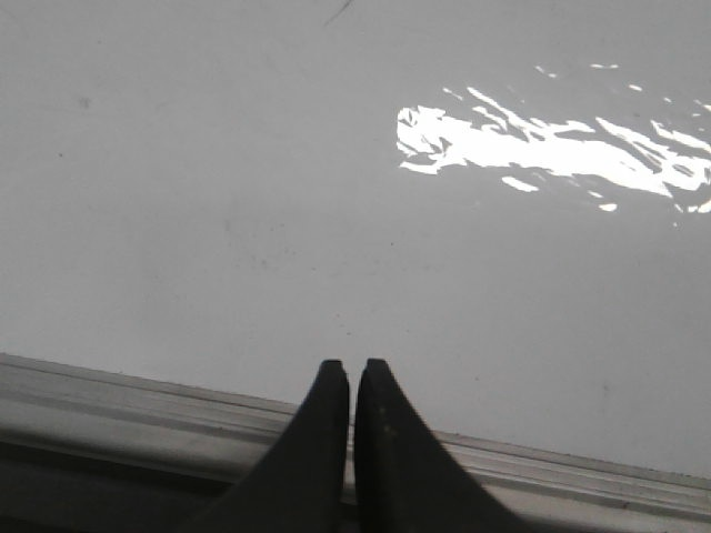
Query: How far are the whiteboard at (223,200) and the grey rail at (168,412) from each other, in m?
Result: 0.066 m.
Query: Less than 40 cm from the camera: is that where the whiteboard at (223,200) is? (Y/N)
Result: Y.
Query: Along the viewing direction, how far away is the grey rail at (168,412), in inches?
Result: 6.4 in.
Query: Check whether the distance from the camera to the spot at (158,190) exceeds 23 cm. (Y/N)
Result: N.
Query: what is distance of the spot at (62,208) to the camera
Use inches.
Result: 6.8 in.
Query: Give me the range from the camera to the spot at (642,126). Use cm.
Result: 18.2 cm.
